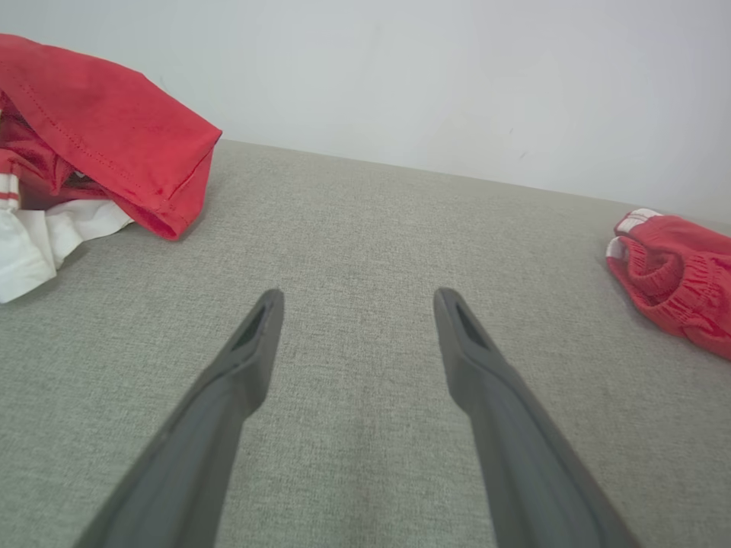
range the surface at <539, 495> to the surface at <106, 289>:
24.3 centimetres
range the surface at <462, 227> to the surface at <416, 78>:
35.5 centimetres
range the surface at <138, 390> to the surface at <613, 452>:
24.2 centimetres
the surface at <138, 390> compared to the surface at <106, 289>, nearer:
The surface at <138, 390>
distance from camera to the surface at <462, 227>:
32.4 centimetres
closest between the surface at <416, 78> and the surface at <58, 257>:
The surface at <58, 257>
the surface at <613, 452> camera distance:
18.3 centimetres
